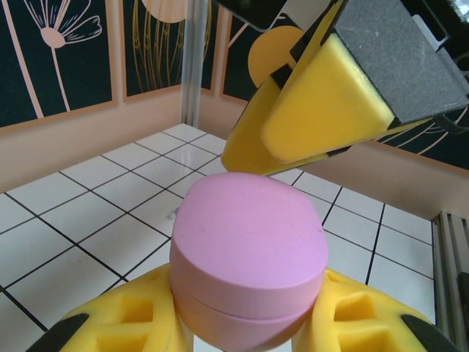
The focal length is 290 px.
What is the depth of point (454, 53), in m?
0.118
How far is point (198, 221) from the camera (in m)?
0.069
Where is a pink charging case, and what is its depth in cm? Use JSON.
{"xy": [248, 257], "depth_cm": 6.1}
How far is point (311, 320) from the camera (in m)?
0.061
